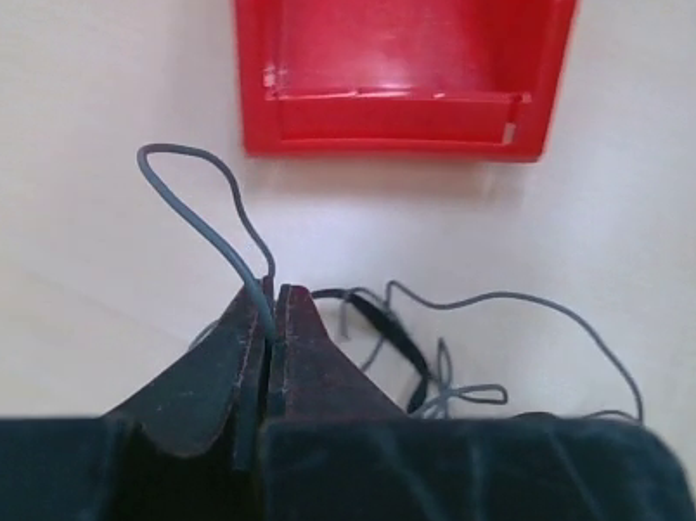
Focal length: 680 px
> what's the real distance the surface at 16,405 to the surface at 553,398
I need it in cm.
Approx. 21.2 centimetres
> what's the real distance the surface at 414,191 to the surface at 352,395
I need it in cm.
Approx. 21.6 centimetres
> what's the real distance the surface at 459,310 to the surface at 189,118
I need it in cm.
Approx. 14.4 centimetres
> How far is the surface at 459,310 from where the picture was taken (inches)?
Approx. 11.2 inches
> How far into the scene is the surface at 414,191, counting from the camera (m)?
Approx. 0.295 metres
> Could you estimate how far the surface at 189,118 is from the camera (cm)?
Approx. 29.7 centimetres
